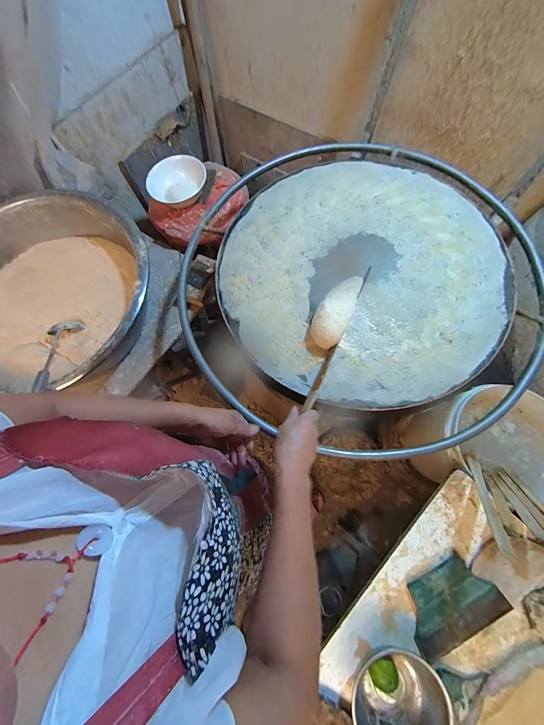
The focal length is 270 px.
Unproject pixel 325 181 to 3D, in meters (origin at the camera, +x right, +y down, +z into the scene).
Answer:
(0.137, -0.461, 0.691)

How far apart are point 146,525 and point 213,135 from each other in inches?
54.23

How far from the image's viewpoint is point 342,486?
1.01m

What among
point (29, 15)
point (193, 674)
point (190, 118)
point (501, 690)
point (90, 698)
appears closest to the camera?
point (90, 698)

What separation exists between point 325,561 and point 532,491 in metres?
0.80

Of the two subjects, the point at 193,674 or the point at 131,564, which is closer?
the point at 193,674

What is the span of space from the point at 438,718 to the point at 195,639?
60.0cm

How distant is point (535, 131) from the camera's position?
0.66 metres

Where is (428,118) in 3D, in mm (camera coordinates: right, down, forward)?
(430, -670, 746)

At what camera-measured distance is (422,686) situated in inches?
20.09

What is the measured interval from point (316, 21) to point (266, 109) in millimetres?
286

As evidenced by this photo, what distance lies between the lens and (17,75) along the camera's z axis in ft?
2.05

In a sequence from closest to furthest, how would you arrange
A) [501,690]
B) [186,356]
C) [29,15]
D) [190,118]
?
[501,690], [29,15], [190,118], [186,356]

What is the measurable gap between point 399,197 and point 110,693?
2.884ft

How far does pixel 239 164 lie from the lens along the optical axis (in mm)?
1162

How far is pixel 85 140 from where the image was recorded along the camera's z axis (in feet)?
2.70

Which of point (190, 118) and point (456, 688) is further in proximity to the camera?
point (190, 118)

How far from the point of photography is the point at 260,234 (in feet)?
2.14

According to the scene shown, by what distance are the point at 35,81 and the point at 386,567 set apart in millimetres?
1362

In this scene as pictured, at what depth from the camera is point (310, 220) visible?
25.81 inches

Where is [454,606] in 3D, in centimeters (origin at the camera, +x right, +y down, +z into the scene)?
(36.2, 48.3, 53.8)

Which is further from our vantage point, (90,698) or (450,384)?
(450,384)

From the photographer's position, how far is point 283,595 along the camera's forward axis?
0.31 m
